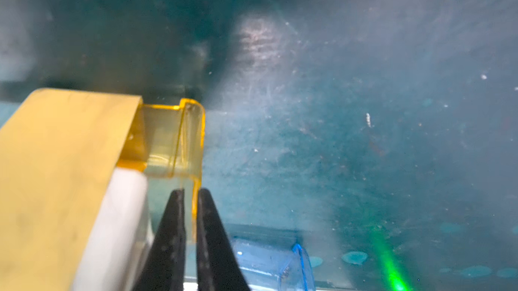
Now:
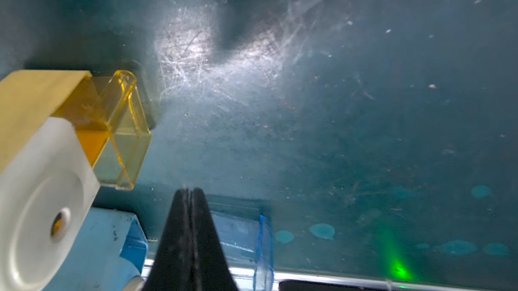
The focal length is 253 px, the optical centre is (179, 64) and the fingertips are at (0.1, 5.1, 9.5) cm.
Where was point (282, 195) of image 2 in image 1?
[329, 227]
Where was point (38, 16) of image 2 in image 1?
[101, 27]
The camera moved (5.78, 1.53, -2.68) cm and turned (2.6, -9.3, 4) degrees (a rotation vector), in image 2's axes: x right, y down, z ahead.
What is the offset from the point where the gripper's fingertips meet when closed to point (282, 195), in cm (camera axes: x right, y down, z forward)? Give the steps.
Same point in image 1: (329, 227)
Lens distortion: small
Corrected for the turn = (329, 227) rotated by (-2.6, 9.3, -4) degrees = (412, 252)
Shift in x = 412 - 282 = 130 px
Pixels from centre = 412 - 179 = 233 px
Depth = (focal length * move right - pixels from centre * move ahead) / shift = (253 * 5.78 - 233 * (-2.68)) / 130 = (1462.34 - (-624.44)) / 130 = 2086.78 / 130 = 16.1 cm
Right of the camera ≈ 6.6 cm
Down from the camera ≈ 7.8 cm
From the fingertips = (right, down, depth) - fingertips = (6.6, 7.8, 16.1) - (0.1, 5.1, 9.5) = (6.5, 2.7, 6.6) cm
Would the fingertips close on that exact spot? no
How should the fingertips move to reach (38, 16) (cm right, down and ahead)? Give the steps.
Same point in image 1: (101, 27)
Lens distortion: small
Corrected for the turn = (101, 27) rotated by (-2.6, 9.3, -4) degrees = (143, 44)
Shift in x = 143 - 38 = 105 px
Pixels from centre = 143 - 179 = -36 px
Depth = (focal length * move right - pixels from centre * move ahead) / shift = (253 * 5.78 - (-36) * (-2.68)) / 105 = (1462.34 - 96.48) / 105 = 1365.86 / 105 = 13.0 cm
Right of the camera ≈ -7.3 cm
Down from the camera ≈ -2.3 cm
From the fingertips = (right, down, depth) - fingertips = (-7.3, -2.3, 13.0) - (0.1, 5.1, 9.5) = (-7.4, -7.4, 3.5) cm
Would the fingertips close on that exact spot? no
